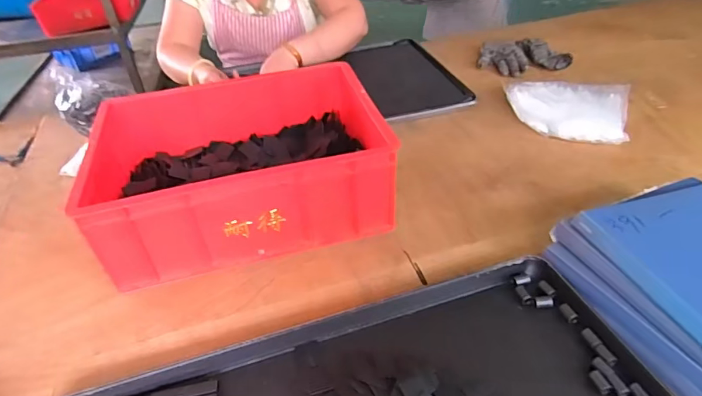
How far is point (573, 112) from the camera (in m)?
0.88
